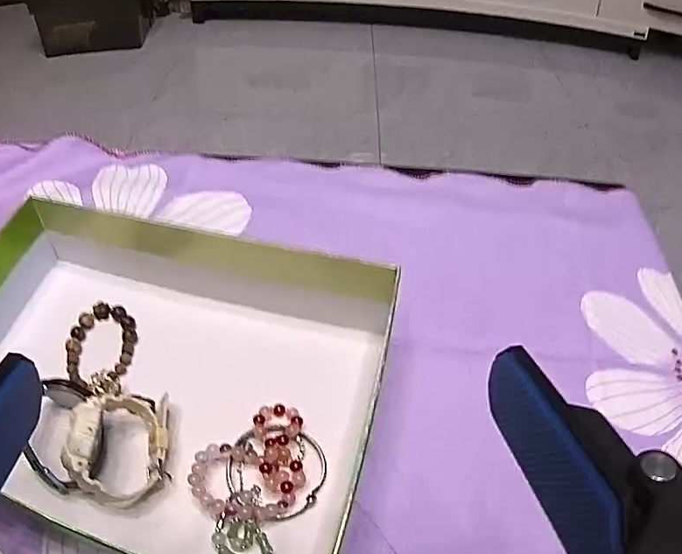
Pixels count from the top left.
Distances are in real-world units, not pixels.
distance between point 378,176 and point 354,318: 179 mm
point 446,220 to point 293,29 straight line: 1458 mm
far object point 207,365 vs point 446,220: point 446,220
